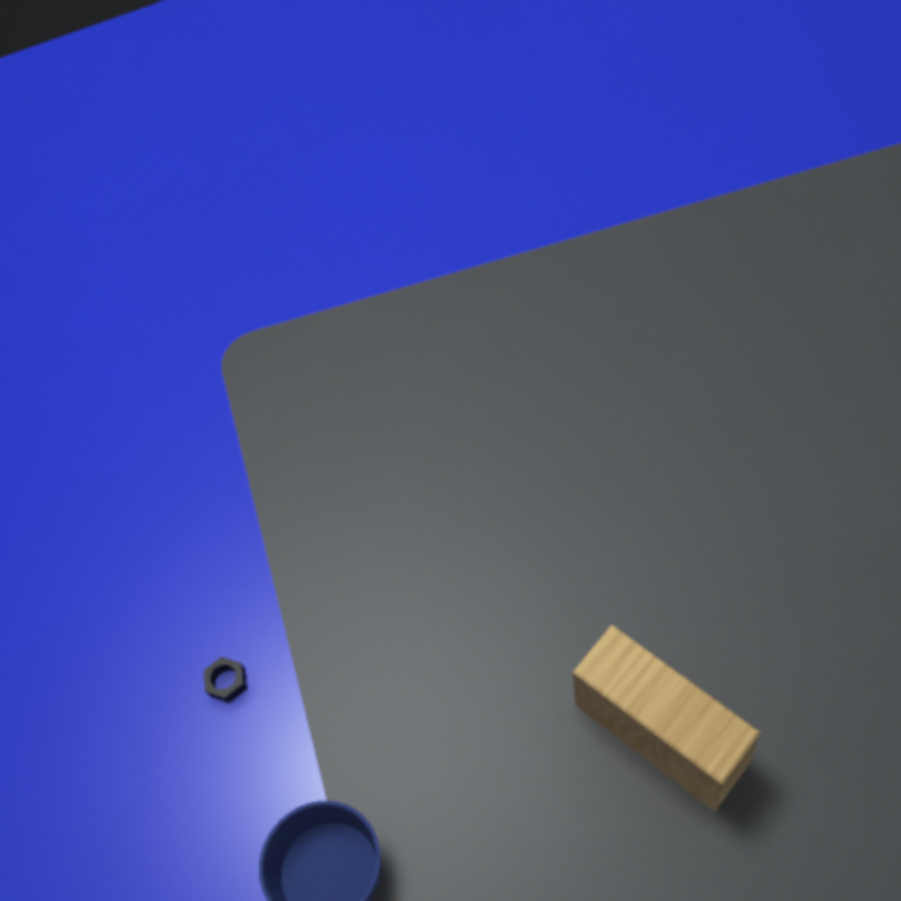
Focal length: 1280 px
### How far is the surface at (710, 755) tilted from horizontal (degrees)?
0 degrees

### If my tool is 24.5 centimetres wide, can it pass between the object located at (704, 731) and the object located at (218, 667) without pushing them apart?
no

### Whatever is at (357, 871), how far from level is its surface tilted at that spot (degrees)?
0 degrees

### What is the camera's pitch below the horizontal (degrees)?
60 degrees

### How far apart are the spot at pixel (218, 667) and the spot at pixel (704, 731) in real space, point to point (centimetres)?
16.7 centimetres

